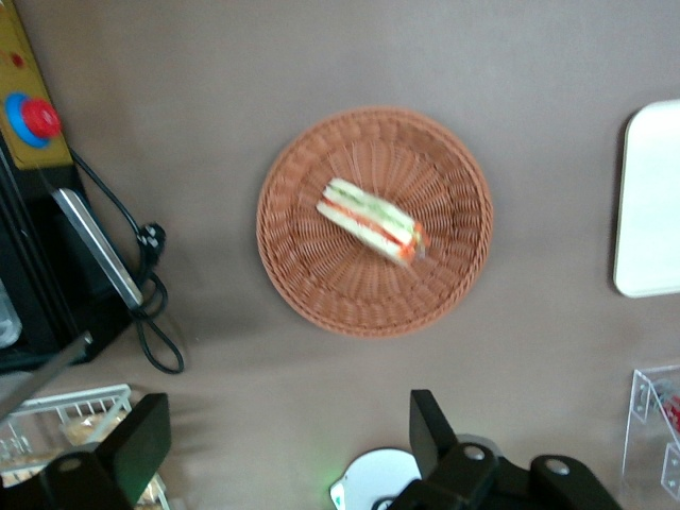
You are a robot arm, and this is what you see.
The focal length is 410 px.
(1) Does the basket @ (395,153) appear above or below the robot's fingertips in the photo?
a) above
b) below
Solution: a)
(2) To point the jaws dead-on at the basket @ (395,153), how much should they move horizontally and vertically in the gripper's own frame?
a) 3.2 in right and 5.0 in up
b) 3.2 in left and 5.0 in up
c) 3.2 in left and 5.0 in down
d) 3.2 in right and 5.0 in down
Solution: a)
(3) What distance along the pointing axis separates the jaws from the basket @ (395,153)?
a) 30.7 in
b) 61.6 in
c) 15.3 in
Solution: c)
